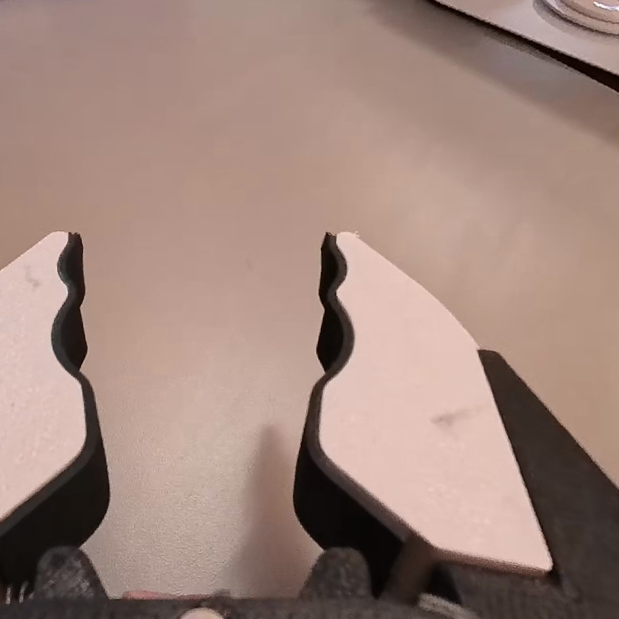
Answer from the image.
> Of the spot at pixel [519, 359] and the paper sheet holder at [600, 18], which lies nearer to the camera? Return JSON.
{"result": "spot at pixel [519, 359]"}
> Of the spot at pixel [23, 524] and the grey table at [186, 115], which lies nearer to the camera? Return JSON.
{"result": "spot at pixel [23, 524]"}
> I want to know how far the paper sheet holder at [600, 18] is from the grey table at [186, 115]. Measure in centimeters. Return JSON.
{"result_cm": 31}
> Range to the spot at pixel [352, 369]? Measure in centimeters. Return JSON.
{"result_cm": 9}
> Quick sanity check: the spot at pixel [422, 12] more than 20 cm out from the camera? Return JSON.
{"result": true}
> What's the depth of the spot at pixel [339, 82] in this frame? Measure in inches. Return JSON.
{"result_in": 13}
